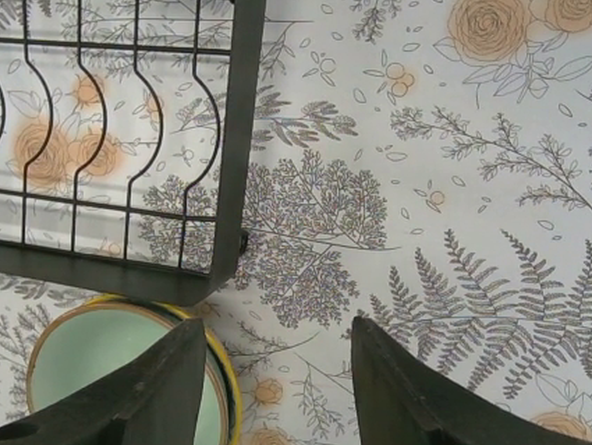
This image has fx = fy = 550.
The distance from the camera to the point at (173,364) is 106 millimetres.
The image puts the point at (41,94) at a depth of 348 millimetres.
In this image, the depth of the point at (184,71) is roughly 325 millimetres.
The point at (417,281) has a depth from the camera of 315 millimetres.
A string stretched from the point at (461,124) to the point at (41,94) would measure 257 millimetres.
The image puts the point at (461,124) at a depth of 297 millimetres.
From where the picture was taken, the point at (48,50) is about 342 millimetres away.
